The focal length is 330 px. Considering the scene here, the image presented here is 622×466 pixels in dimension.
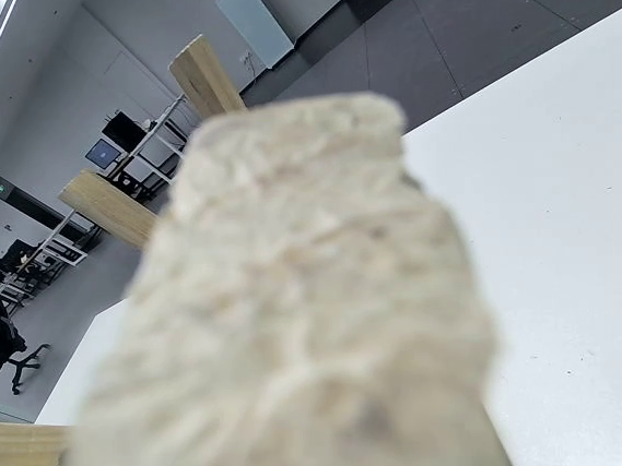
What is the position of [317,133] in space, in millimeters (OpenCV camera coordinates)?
(1, -20, 68)

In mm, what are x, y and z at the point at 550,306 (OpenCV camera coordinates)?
(150, 46, 208)

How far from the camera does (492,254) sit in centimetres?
25.2

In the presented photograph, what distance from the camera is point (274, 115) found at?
6.8 cm

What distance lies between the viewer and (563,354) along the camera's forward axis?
18.9 centimetres

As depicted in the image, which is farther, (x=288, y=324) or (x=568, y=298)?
(x=568, y=298)

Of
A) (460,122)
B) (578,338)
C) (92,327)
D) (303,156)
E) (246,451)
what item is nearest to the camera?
(246,451)

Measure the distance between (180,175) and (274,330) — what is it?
0.037 meters

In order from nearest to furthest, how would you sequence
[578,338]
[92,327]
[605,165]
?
[578,338] < [605,165] < [92,327]

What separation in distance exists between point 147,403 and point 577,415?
20.9 cm

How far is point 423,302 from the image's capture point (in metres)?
0.065

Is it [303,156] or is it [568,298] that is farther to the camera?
[568,298]

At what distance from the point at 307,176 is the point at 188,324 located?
0.035 meters

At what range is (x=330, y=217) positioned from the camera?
60mm

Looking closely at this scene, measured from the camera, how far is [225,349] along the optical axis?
0.051 m

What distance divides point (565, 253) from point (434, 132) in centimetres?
22.0

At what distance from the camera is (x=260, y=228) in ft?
0.199

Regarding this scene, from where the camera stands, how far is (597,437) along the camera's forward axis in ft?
0.518

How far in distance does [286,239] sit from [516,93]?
0.390 meters

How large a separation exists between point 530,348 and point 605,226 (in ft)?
0.314

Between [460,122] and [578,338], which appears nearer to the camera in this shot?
[578,338]

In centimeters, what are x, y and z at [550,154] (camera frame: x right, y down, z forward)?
(19.6, -6.4, 27.8)

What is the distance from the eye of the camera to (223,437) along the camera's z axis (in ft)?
0.151
